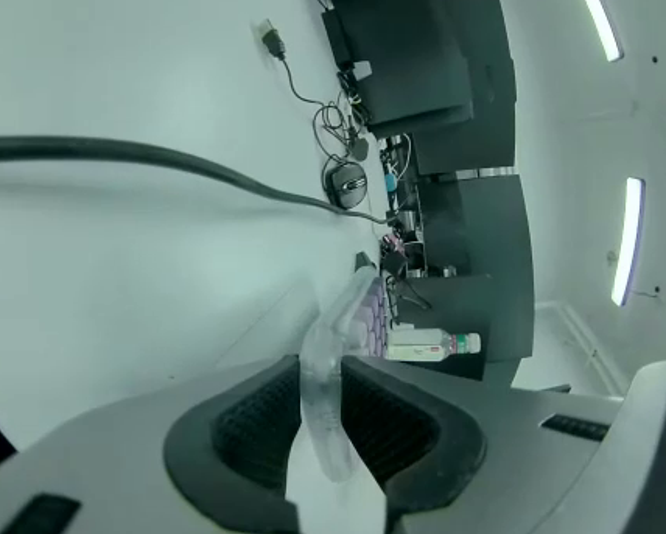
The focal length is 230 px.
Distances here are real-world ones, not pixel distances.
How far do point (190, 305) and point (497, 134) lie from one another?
837mm

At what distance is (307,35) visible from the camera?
234 millimetres

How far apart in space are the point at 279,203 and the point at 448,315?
1.778 ft

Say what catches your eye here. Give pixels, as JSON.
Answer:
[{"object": "clear bottle", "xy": [327, 361]}]

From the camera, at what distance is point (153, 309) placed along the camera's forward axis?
0.076 m

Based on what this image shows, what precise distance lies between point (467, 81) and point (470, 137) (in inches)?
11.15

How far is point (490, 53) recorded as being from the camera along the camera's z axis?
40.7 cm

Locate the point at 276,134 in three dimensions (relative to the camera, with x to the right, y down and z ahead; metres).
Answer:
(-0.043, -0.102, 0.161)

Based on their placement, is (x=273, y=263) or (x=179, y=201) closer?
(x=179, y=201)

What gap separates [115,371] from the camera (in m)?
0.060

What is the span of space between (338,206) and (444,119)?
0.397 meters

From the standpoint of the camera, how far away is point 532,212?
2.281 meters

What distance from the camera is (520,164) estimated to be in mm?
2197

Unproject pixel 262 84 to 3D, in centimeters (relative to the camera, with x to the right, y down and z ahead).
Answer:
(-5.2, -13.7, 14.2)

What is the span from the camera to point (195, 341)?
0.094 m

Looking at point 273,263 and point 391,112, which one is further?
point 391,112

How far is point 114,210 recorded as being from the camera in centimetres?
6.1

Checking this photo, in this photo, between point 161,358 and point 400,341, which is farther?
point 400,341
